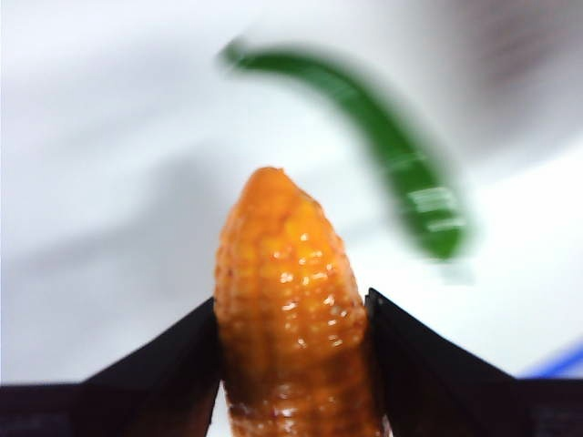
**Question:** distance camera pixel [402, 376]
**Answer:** roughly 9.8cm

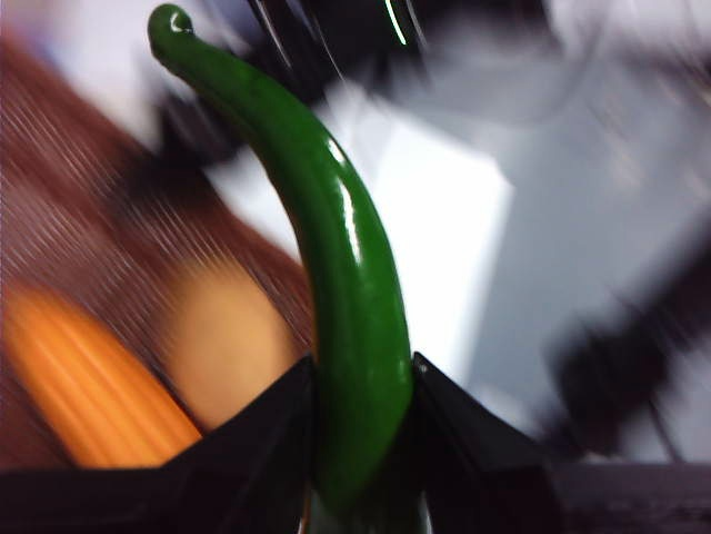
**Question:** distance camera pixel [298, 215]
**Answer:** roughly 12.2cm

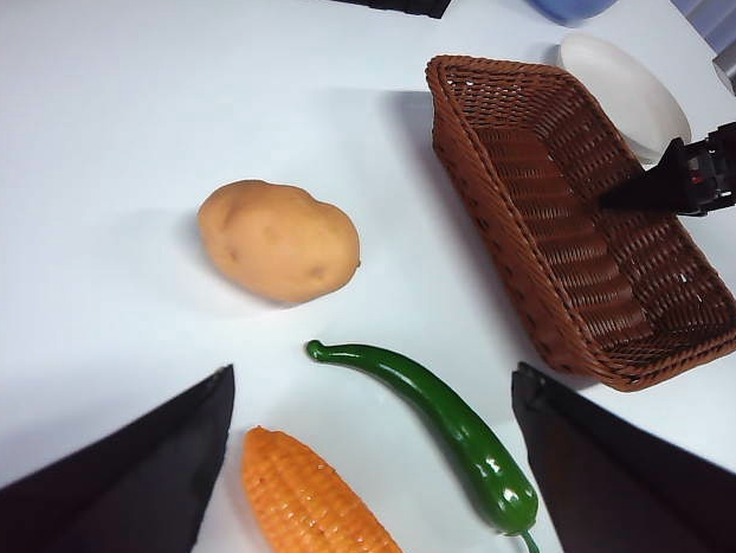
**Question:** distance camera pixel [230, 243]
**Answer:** roughly 28.7cm

